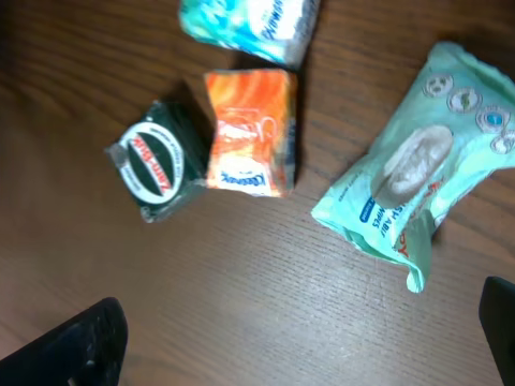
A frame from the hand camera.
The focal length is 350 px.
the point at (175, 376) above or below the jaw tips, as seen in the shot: Below.
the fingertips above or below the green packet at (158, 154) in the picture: Below.
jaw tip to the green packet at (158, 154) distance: 17.2 cm.
